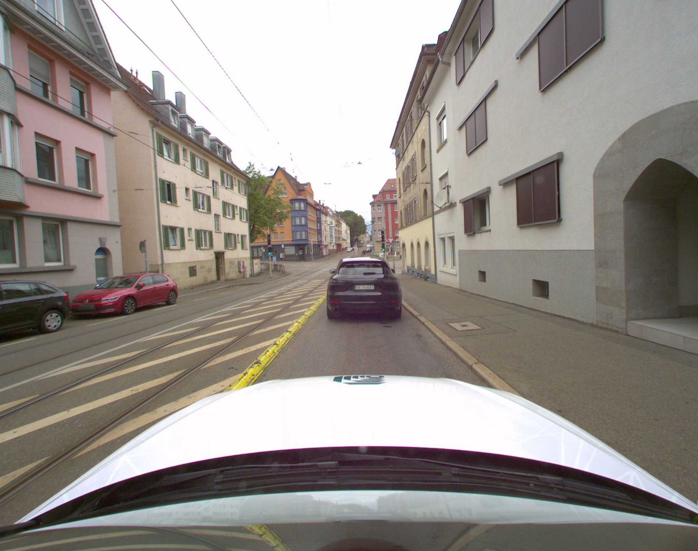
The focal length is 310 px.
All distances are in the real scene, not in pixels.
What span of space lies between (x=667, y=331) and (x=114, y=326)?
464 inches

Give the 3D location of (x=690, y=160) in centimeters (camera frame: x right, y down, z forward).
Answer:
(429, -143, 375)

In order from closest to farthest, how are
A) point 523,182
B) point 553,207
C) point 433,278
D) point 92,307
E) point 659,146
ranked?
point 659,146, point 553,207, point 523,182, point 92,307, point 433,278

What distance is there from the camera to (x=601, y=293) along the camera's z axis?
5370 millimetres

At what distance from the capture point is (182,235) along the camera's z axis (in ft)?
71.5

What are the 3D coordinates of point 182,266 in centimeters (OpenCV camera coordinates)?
(-1146, -69, 2169)

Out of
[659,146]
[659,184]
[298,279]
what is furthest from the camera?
[298,279]

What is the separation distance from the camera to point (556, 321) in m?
6.16

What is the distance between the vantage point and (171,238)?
21168 mm

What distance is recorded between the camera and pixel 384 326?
7.23 m

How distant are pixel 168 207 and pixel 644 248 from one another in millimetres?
22917

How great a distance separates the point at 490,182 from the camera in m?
9.49

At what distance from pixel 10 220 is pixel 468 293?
56.0ft

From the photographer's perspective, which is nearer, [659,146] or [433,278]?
[659,146]

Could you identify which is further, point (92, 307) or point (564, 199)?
point (92, 307)

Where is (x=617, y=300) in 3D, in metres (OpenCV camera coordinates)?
(4.41, 0.40, 5.06)

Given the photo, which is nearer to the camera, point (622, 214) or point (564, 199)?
point (622, 214)

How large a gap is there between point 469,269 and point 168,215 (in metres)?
18.7

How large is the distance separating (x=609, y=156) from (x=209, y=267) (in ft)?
84.7

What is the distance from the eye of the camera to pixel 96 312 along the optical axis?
1067 cm

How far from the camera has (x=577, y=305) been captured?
606 cm

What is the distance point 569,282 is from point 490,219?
3.93 meters

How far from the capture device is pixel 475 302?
30.4 feet
